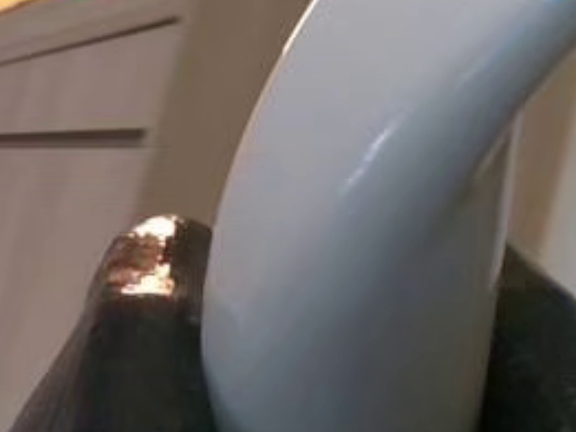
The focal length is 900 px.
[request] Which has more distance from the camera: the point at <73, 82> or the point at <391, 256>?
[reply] point at <73, 82>
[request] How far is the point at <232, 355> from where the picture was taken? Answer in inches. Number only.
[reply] 2.4
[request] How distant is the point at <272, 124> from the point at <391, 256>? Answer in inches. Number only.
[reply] 0.6
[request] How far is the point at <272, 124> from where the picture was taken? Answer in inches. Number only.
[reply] 2.6
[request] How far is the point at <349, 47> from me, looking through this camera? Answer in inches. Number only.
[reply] 2.5
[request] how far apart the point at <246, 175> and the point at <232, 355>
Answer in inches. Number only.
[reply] 0.5
